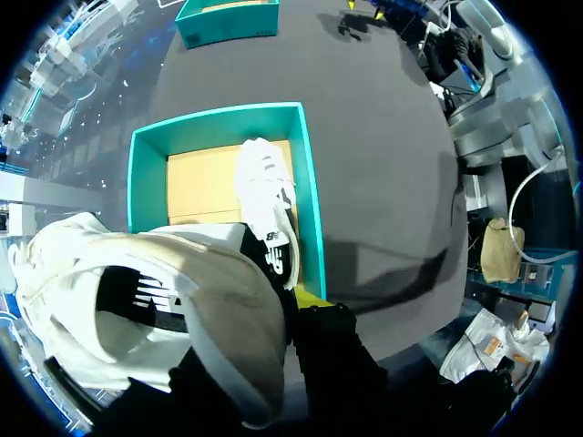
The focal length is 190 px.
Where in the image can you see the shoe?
(154, 304)

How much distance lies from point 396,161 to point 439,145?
23.8 centimetres

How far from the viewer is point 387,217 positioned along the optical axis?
422 millimetres

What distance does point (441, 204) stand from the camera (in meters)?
0.442

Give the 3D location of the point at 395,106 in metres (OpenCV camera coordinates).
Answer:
(0.332, -0.333, 0.437)

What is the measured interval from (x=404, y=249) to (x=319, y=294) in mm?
299

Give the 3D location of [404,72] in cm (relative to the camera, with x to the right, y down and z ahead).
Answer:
(43.8, -53.7, 45.2)

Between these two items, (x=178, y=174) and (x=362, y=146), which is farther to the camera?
(x=362, y=146)

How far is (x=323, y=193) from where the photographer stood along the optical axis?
1.339 feet

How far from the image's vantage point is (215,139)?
0.348 m

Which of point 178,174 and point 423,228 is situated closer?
point 178,174

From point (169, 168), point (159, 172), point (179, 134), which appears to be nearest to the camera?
point (179, 134)

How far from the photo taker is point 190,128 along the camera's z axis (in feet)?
0.933

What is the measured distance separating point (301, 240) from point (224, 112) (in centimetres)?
27.2

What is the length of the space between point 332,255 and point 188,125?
15.08 inches

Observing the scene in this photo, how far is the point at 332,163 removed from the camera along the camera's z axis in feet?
1.352

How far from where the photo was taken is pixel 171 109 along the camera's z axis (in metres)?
0.377

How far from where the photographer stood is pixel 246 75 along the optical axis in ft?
1.307
